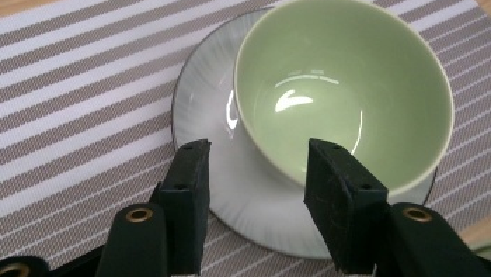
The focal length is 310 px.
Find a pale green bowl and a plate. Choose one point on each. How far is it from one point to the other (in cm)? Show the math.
Pale green bowl: at (341, 80), depth ≈ 21.9 cm
Plate: at (256, 198), depth ≈ 20.6 cm
Gap in the image plane ≈ 10.4 cm
Depth gap = 21.9 - 20.6 = 1.3 cm
Distance = √(gap in the image plane² + depth gap²) = √(10.4² + 1.3²) = 10.5 cm
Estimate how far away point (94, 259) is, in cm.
6.7
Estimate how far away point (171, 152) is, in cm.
21.8
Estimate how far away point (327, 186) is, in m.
0.09
